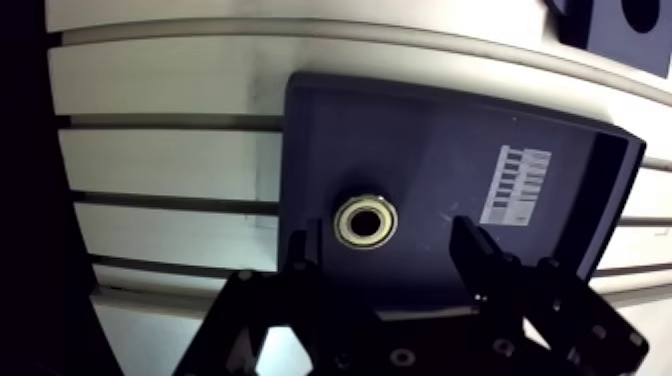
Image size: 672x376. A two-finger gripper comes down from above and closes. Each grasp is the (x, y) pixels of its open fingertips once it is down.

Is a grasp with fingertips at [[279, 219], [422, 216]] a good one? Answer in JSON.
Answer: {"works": false, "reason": "blocked"}

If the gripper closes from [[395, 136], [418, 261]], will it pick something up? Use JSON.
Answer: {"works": false, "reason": "slips"}

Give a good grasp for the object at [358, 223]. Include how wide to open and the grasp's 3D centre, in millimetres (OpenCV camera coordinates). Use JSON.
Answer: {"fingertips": [[314, 228], [412, 203]], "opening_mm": 55, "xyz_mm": [23, 13, 207]}

